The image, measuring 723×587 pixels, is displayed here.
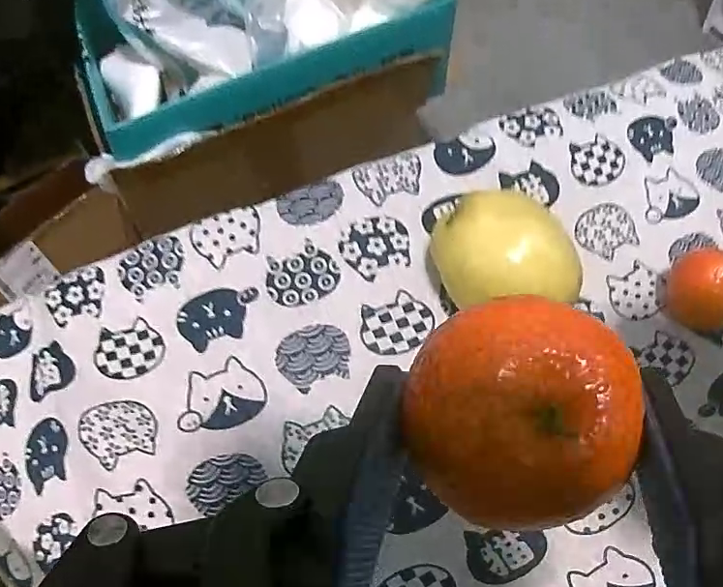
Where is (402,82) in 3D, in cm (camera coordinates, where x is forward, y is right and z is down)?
(56.4, 3.5, -20.8)

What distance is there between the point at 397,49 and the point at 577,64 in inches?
25.69

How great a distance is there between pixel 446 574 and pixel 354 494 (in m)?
0.202

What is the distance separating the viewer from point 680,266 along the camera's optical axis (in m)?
0.303

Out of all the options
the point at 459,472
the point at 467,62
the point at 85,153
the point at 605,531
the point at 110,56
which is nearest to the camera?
the point at 459,472

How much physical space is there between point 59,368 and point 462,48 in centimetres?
97.1

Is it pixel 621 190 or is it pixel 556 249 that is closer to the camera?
pixel 556 249

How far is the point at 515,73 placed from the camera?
1.004 m

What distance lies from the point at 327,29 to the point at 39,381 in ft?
1.285

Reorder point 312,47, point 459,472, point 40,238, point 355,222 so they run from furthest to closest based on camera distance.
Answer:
point 40,238 → point 312,47 → point 355,222 → point 459,472

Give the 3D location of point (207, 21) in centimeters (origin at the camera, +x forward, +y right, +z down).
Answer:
(51.0, -15.8, -24.7)

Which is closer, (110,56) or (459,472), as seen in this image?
(459,472)

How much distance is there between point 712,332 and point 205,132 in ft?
1.377

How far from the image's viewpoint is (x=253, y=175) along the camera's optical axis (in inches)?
21.91

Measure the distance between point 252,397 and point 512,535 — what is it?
14.6 cm

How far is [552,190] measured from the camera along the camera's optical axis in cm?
35.5

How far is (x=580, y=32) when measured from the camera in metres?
1.077

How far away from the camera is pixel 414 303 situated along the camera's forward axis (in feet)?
1.089

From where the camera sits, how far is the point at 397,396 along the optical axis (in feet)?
0.368

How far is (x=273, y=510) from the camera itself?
0.269ft

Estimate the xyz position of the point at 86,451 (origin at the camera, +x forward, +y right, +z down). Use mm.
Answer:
(274, -144, 81)

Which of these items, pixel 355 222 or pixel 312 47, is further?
pixel 312 47

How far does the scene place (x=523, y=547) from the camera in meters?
0.260
